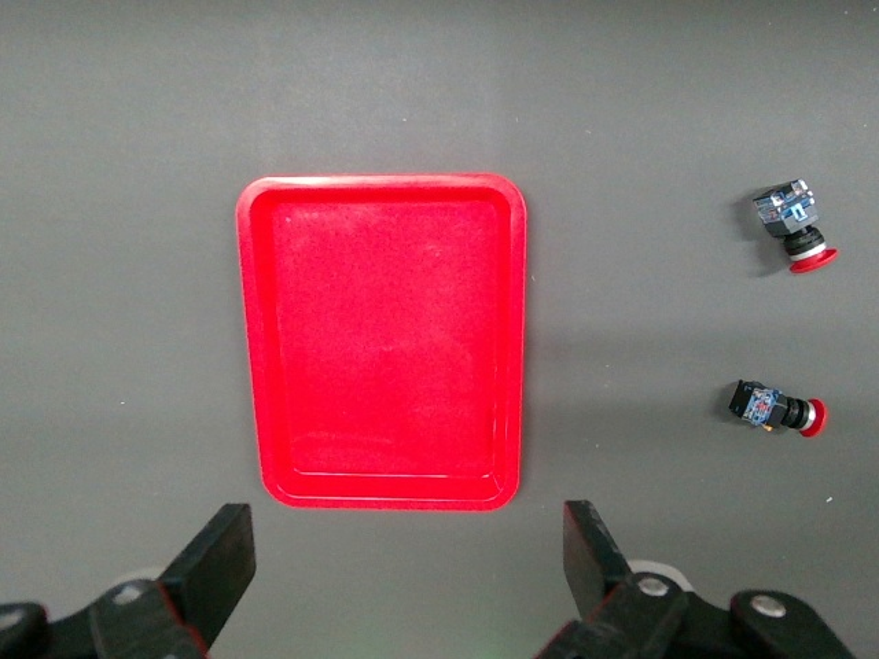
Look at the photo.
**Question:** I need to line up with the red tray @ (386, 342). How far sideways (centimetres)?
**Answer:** 4.8 left

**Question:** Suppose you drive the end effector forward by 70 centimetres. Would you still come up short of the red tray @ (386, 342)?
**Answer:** no

